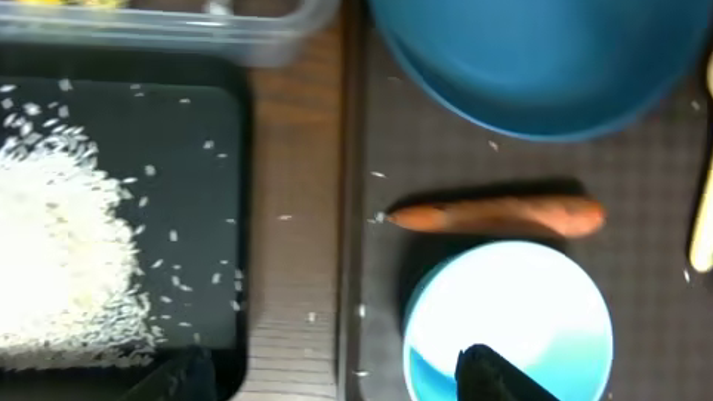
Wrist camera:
Relative to the dark blue bowl @ (536,22), the black tray @ (203,126) is on the left in the image.
The dark blue bowl @ (536,22) is offset from the carrot @ (493,212), in the camera's directions, by 3.4 cm right, 12.0 cm up and 1.9 cm forward.
Vertical direction of the small pale blue bowl @ (515,326) from the carrot @ (493,212) in the frame: down
to get centred horizontally in the frame, the small pale blue bowl @ (515,326) needs to go left.
Toward the black tray @ (203,126), the carrot @ (493,212) must move in the image in this vertical direction: up.
